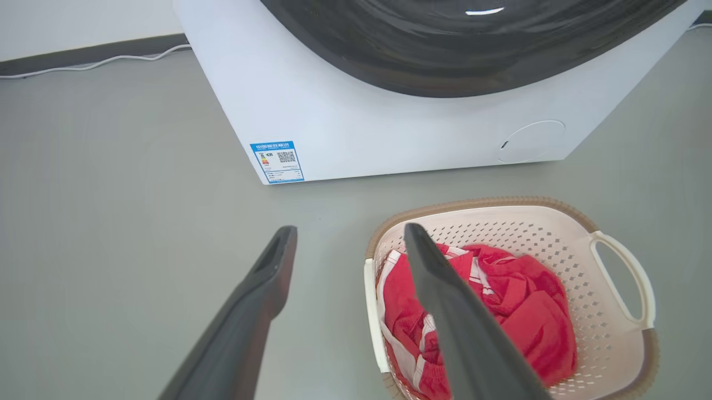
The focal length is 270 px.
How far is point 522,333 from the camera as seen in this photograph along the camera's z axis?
1.125 feet

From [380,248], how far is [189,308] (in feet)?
1.06

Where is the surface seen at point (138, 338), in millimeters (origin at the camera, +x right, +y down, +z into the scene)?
(-331, 190, 400)

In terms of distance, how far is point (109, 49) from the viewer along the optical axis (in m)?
0.83

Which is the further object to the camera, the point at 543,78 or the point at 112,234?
the point at 112,234

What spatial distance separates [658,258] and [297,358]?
25.54 inches

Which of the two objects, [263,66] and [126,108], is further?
[126,108]

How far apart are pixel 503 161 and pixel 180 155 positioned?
2.206ft

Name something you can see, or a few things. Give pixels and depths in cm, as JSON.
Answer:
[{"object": "basket", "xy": [529, 228], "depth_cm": 38.2}]

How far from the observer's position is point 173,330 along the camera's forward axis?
408mm

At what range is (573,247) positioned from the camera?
35.1cm

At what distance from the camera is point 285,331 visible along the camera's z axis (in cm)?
41.0

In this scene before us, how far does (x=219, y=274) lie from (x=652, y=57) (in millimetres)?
708

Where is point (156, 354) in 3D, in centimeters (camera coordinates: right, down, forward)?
(-29.7, 20.8, 39.1)

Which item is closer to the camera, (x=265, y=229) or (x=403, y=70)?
(x=403, y=70)

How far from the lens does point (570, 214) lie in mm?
338

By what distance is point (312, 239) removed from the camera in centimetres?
48.7

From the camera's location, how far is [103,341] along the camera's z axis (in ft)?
1.30
